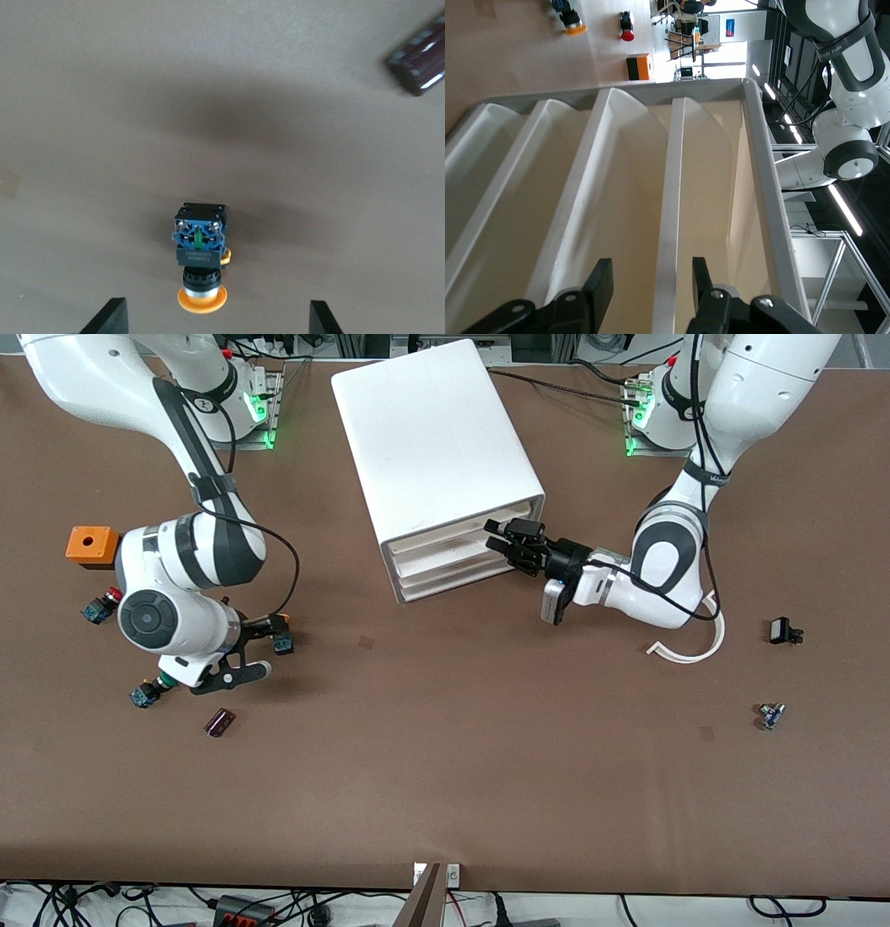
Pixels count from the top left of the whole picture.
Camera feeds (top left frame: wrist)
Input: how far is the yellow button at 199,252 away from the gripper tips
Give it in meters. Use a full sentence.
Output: Right now, the yellow button at 199,252 is 0.061 metres from the gripper tips.
